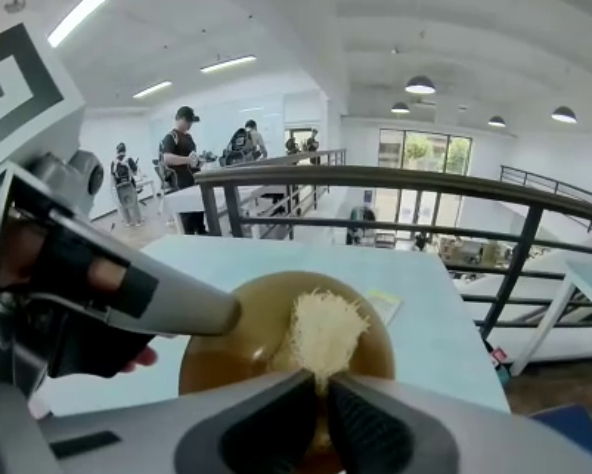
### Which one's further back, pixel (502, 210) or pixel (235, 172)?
The more distant is pixel (502, 210).

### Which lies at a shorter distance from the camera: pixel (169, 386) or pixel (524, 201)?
Pixel (169, 386) is closer.

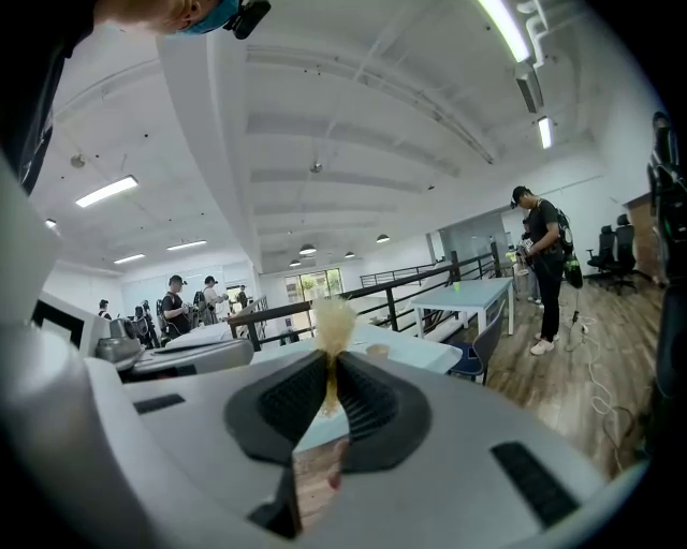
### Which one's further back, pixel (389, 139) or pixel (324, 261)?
The more distant is pixel (324, 261).

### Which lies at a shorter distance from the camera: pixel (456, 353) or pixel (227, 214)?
Pixel (456, 353) is closer.

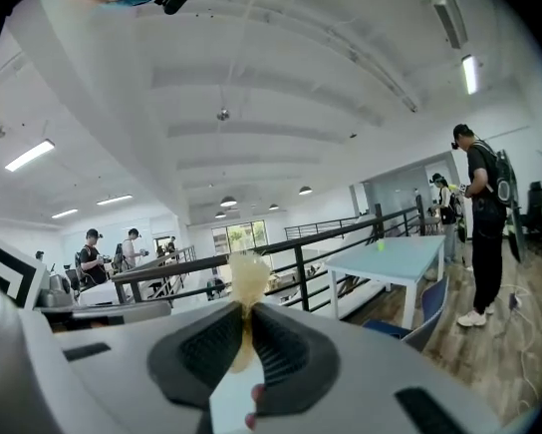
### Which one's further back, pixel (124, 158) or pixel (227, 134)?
The more distant is pixel (227, 134).

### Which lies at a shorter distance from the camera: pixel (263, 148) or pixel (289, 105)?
Pixel (289, 105) is closer.

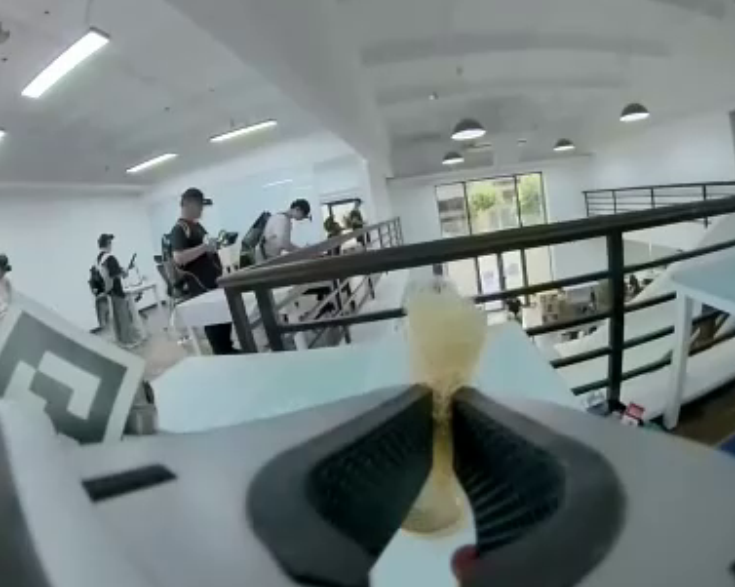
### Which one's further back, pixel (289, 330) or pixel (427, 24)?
The more distant is pixel (427, 24).

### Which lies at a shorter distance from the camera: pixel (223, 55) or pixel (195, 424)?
Pixel (195, 424) is closer.

